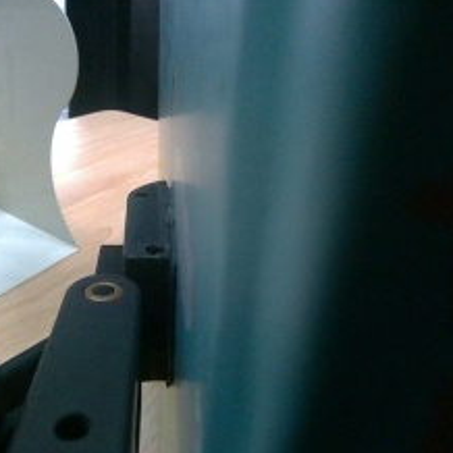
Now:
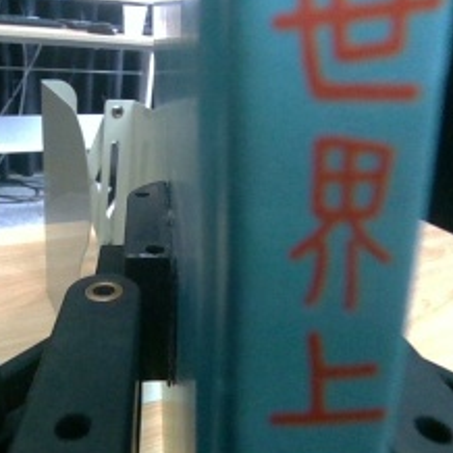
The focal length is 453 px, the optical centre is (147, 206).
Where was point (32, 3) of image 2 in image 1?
out of view
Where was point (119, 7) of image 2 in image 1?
out of view
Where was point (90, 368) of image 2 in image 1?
on the gripper
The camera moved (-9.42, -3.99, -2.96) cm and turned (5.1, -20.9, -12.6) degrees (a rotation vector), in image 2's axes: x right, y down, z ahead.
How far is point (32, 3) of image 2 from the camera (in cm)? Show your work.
Match in image 1: out of view, so can't triangulate
Depth by eye ≈ 170.5 cm
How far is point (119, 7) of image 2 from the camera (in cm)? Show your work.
Match in image 1: out of view, so can't triangulate
Depth by eye ≈ 171.1 cm
